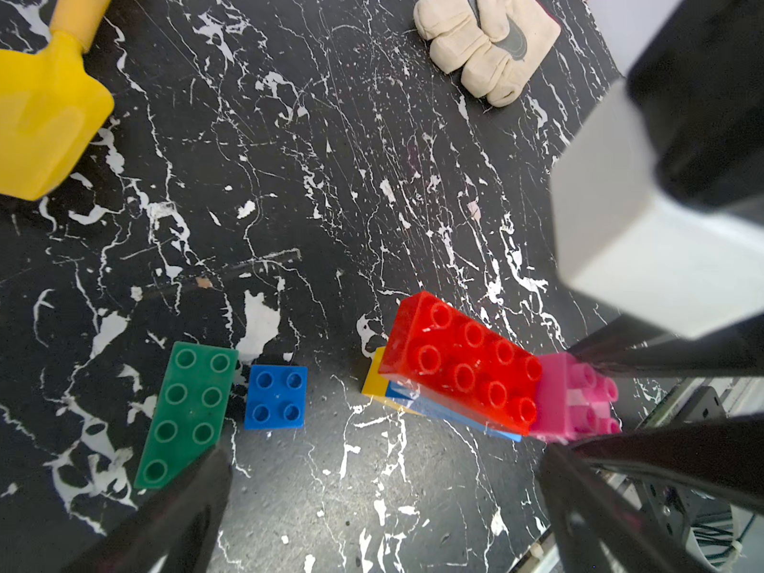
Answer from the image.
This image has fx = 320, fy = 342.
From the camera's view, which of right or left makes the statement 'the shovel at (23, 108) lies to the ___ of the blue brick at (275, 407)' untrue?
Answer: Right.
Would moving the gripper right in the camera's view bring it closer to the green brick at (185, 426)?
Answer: No.
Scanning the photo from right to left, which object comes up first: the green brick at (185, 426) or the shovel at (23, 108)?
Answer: The green brick.
